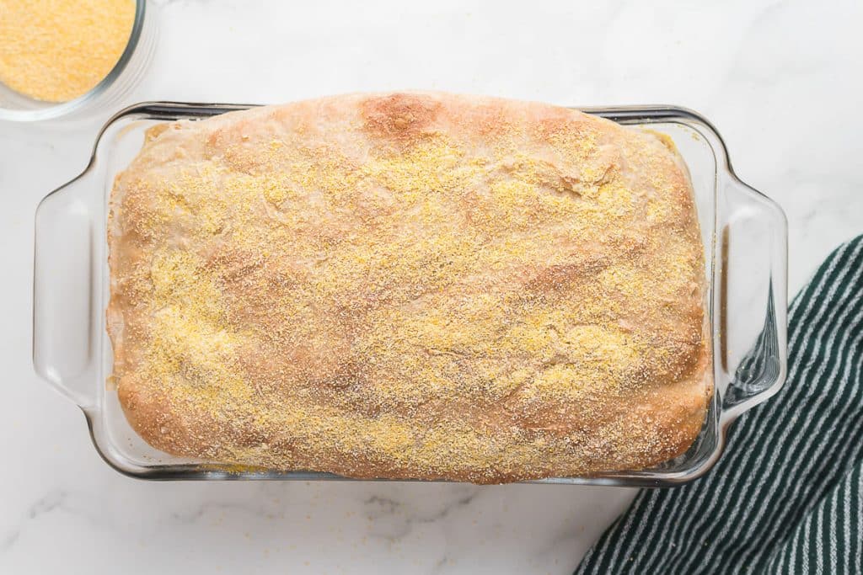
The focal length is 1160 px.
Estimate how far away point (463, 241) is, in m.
0.39
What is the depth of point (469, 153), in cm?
39.5
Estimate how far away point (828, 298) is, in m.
0.46
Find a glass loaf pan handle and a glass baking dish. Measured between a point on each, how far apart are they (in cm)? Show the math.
Glass loaf pan handle: at (752, 295), depth ≈ 43.4 cm
Glass baking dish: at (726, 278), depth ≈ 42.5 cm
Difference across the image ≈ 1.3 cm
Depth difference = 43.4 − 42.5 = 0.9 cm
Straight-line distance = √(difference across the image² + depth difference²) = √(1.3² + 0.9²) = 1.6 cm
